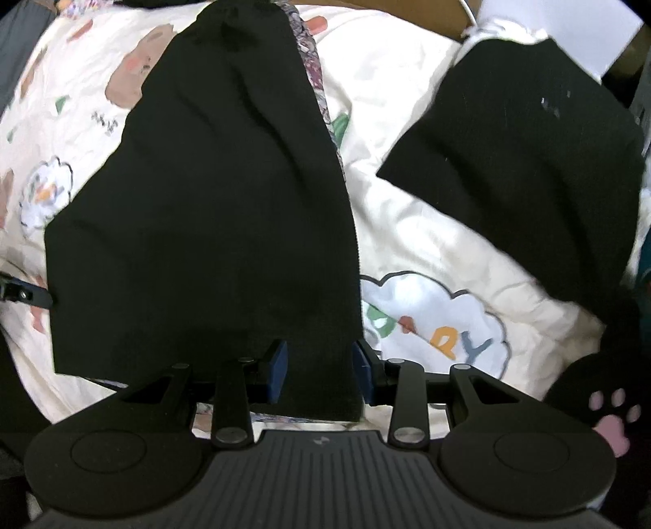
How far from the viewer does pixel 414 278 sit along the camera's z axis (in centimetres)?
23.6

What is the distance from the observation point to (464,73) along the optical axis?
241mm

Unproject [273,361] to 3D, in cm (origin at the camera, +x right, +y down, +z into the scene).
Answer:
(-1.7, 2.9, 10.0)

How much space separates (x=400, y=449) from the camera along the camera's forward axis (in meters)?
0.053

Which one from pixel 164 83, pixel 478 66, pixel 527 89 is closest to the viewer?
pixel 527 89

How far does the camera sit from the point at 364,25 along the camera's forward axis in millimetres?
299

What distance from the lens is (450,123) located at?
23.3cm

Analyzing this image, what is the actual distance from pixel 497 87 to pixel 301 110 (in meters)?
0.197

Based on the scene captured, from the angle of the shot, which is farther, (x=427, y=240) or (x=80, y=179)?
(x=80, y=179)

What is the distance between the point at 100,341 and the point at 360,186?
0.298 metres

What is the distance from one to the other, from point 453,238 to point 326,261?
0.111m

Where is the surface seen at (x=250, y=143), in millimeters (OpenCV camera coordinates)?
(-70, -128, 265)

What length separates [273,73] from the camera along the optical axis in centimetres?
25.6

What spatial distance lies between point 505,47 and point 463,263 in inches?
10.52

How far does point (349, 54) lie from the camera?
29.8 centimetres

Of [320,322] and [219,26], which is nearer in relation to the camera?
[320,322]

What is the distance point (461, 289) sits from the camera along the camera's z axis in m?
0.227

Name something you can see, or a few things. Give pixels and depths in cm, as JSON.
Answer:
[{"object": "black garment", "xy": [212, 203], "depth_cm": 25.9}]
